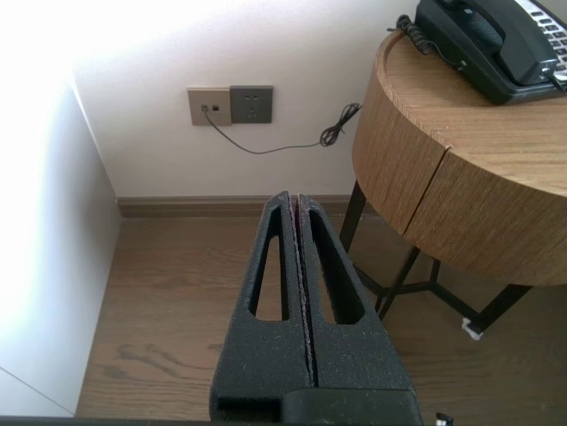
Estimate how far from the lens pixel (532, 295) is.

approximately 36.6 in

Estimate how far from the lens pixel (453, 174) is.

approximately 15.9 in

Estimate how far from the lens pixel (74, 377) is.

approximately 27.6 in

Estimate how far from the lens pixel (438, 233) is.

approximately 18.2 in

